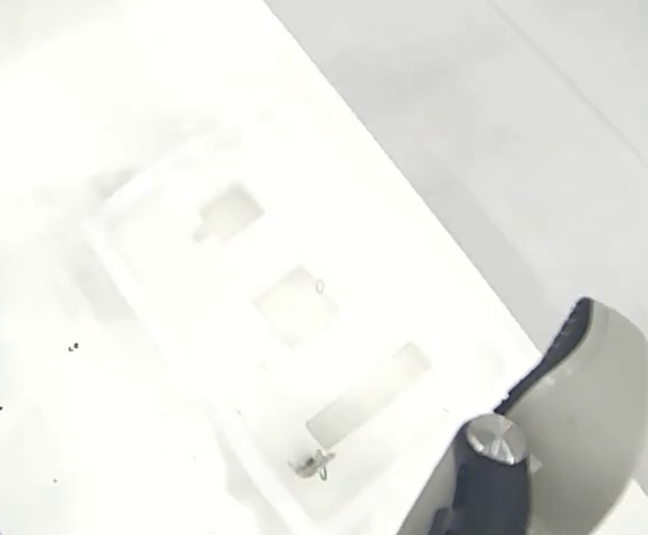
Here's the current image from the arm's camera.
Point x=606, y=23 or the small metal key at x=316, y=462, farther from camera? point x=606, y=23
Point x=299, y=108 or point x=521, y=417, farther from camera? point x=299, y=108
Point x=581, y=10 or point x=134, y=79, farther from camera? point x=581, y=10
Point x=575, y=483 or point x=285, y=472, farther from camera? point x=285, y=472
